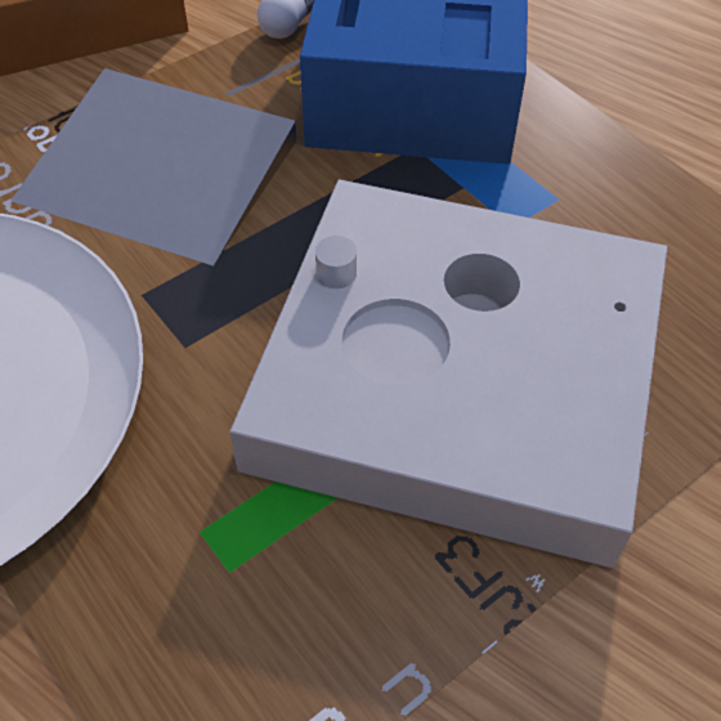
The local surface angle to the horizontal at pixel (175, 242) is 8°.
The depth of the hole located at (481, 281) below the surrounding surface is 2 cm.
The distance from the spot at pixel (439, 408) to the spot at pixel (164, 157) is 18 cm.
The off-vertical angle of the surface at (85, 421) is 76°.
